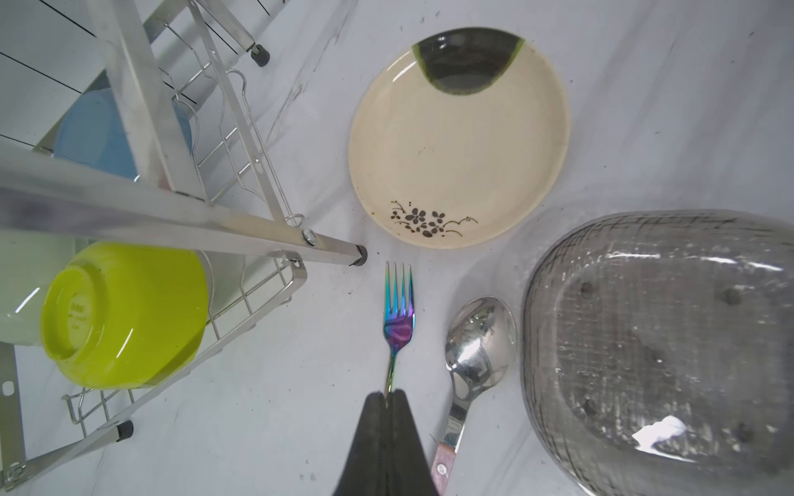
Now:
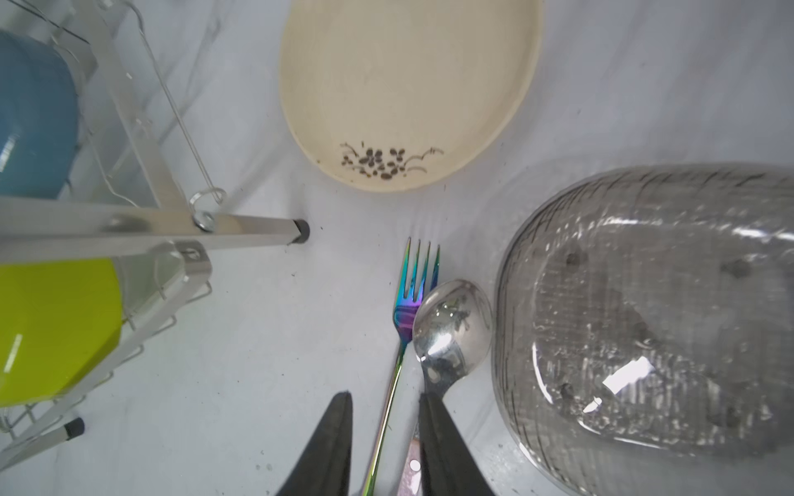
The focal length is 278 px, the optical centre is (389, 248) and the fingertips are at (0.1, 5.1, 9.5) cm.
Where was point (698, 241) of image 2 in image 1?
[693, 273]
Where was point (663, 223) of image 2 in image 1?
[660, 257]
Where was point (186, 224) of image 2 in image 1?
[297, 237]
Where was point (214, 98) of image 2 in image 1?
[293, 143]
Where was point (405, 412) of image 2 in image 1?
[432, 422]
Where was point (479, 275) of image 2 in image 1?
[505, 299]
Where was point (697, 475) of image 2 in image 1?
[718, 489]
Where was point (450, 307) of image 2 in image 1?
[481, 318]
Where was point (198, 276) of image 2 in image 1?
[299, 281]
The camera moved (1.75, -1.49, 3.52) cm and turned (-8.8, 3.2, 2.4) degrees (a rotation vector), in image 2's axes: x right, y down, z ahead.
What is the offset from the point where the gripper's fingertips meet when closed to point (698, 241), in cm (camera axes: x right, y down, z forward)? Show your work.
In image 1: (693, 273)
Lens distortion: small
Corrected for the turn = (693, 273) rotated by (8.8, -3.2, -2.4) degrees = (661, 218)
Parallax in x = 661 − 698 = -37 px
Pixels from centre = 661 − 389 = 272 px
Depth = (focal length × move right − pixels from centre × move ahead) ÷ parallax = (278 × 1.75 − 272 × 3.52) ÷ (-37) = (486.5 − 957.44) ÷ (-37) = -470.94 ÷ (-37) = 12.7 cm
Right of the camera = (x − centre x) × depth ÷ focal length = (698 − 389) × 12.7 ÷ 278 = 14.1 cm
Down from the camera = (y − centre y) × depth ÷ focal length = (241 − 248) × 12.7 ÷ 278 = -0.3 cm
Offset = (right, down, depth) − fingertips = (14.1, -0.3, 12.7) − (0.1, 5.1, 9.5) = (14.0, -5.4, 3.2) cm
Between the fingers? no
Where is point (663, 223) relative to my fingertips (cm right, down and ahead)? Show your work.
In image 1: (660, 257)
Lens distortion: small
Corrected for the turn = (660, 257) rotated by (8.8, -3.2, -2.4) degrees = (633, 204)
Parallax in x = 633 − 663 = -30 px
Pixels from centre = 633 − 389 = 244 px
Depth = (focal length × move right − pixels from centre × move ahead) ÷ parallax = (278 × 1.75 − 244 × 3.52) ÷ (-30) = (486.5 − 858.88) ÷ (-30) = -372.38 ÷ (-30) = 12.4 cm
Right of the camera = (x − centre x) × depth ÷ focal length = (663 − 389) × 12.4 ÷ 278 = 12.2 cm
Down from the camera = (y − centre y) × depth ÷ focal length = (223 − 248) × 12.4 ÷ 278 = -1.1 cm
Offset = (right, down, depth) − fingertips = (12.2, -1.1, 12.4) − (0.1, 5.1, 9.5) = (12.1, -6.2, 2.9) cm
Between the fingers? no
